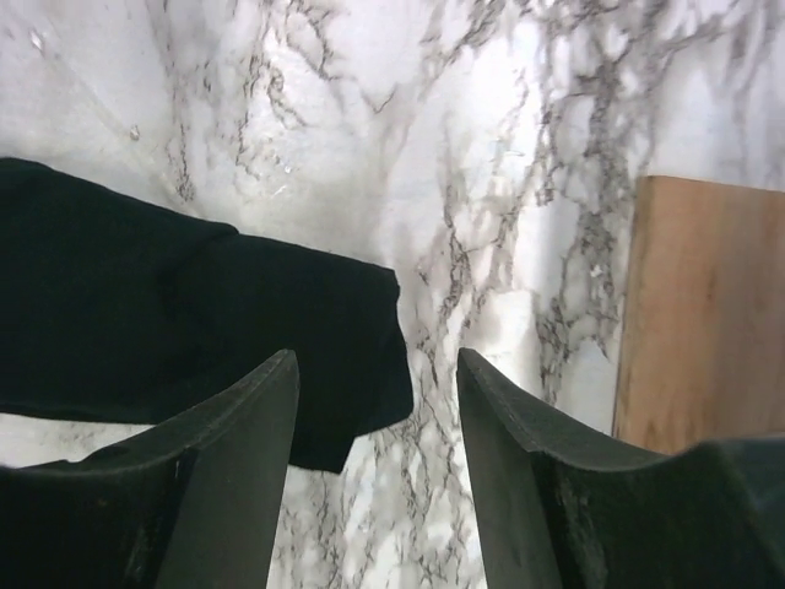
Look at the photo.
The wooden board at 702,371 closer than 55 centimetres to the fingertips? yes
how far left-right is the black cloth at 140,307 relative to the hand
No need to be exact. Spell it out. left nine centimetres
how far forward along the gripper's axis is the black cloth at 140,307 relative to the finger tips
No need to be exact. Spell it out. three centimetres
